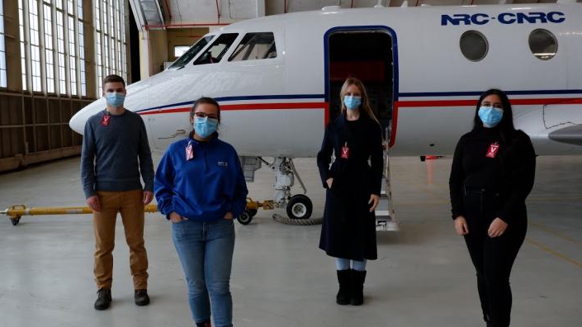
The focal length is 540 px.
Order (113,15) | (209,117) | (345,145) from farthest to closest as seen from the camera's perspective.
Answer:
(113,15) > (345,145) > (209,117)

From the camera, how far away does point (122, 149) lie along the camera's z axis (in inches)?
198

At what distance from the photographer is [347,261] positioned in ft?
16.9

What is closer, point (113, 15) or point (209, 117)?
point (209, 117)

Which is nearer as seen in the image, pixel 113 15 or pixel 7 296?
pixel 7 296

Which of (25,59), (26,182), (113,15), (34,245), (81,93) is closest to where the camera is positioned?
(34,245)

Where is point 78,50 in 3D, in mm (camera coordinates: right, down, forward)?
(-10375, -5490, 25990)

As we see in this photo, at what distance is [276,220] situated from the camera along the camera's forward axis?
9.20 m

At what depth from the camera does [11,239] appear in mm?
8090

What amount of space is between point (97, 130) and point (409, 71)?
5081 millimetres

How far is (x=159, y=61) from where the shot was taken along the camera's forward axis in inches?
1442

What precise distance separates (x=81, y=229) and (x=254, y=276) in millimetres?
4021

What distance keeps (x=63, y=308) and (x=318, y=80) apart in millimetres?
4870

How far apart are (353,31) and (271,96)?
170 cm

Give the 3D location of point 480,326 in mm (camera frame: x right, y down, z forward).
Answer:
(1622, 1393, 4636)

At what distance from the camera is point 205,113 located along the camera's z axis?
3755 millimetres

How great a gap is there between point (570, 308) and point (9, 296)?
551 centimetres

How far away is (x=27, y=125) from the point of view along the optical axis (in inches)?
785

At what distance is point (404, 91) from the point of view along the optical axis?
27.4 ft

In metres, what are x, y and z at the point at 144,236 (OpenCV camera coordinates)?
(-2.24, 1.12, 8.23)

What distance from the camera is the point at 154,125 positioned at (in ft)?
27.3

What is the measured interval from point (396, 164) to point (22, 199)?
42.4ft

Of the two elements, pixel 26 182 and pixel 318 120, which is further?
pixel 26 182
